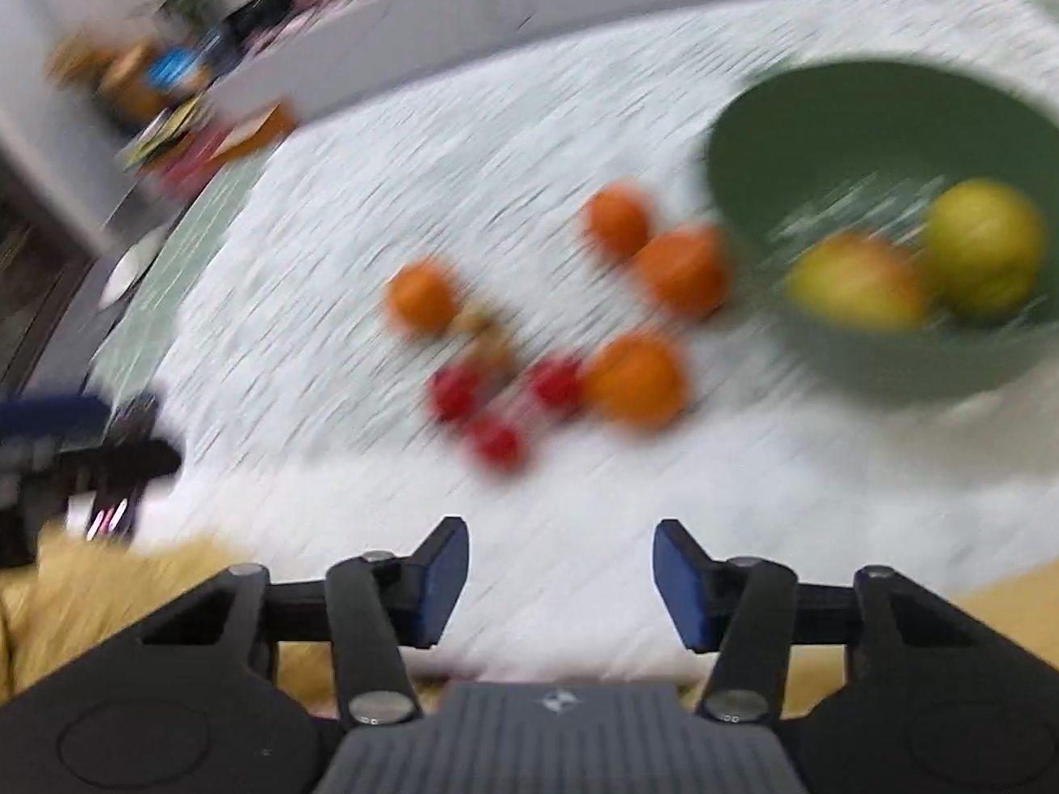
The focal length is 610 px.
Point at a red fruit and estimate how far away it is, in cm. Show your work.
Location: (554, 378)
Edges: (555, 355), (555, 416)
Size in pixels = 416 - 355 = 61 px
Real size: about 2.9 cm
Depth = focal length * real size / size in pixels = 610 * 2.9 / 61 = 29.0 cm
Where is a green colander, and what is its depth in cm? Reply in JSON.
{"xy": [815, 151], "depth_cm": 29.4}
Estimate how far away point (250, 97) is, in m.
1.804
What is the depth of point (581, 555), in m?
0.256
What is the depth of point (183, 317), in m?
0.515
